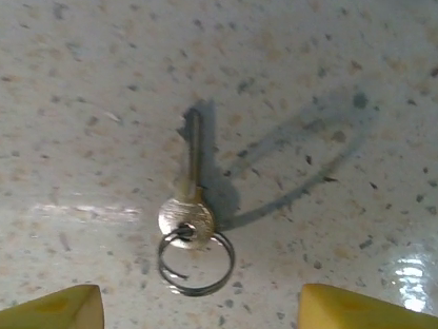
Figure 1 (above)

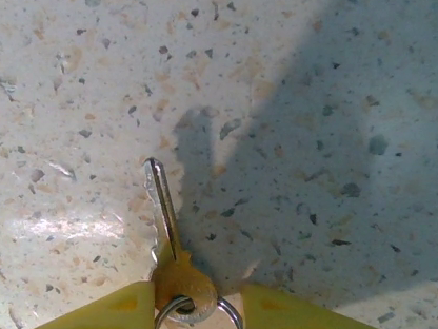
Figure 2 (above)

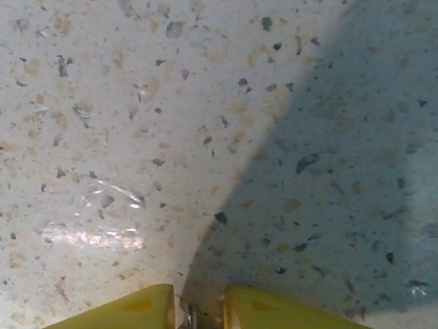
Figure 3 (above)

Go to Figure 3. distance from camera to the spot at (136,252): 9.4 centimetres
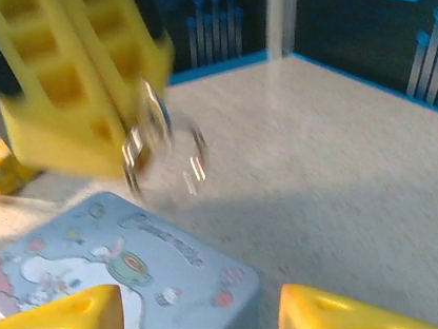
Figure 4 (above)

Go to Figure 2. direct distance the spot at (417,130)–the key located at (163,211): 5.3 centimetres
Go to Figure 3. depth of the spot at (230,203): 8.7 centimetres
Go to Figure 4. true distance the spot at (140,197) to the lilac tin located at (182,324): 23.9 centimetres
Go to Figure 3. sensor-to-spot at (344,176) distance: 8.2 centimetres
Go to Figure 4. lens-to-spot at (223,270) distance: 28.1 centimetres
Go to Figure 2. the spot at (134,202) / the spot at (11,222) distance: 3.1 centimetres
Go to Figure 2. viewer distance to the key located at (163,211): 8.9 centimetres
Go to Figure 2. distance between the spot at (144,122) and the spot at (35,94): 2.4 centimetres
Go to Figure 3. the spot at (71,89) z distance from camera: 8.6 centimetres
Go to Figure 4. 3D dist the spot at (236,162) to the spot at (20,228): 26.5 centimetres
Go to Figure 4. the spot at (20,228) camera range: 43.6 centimetres
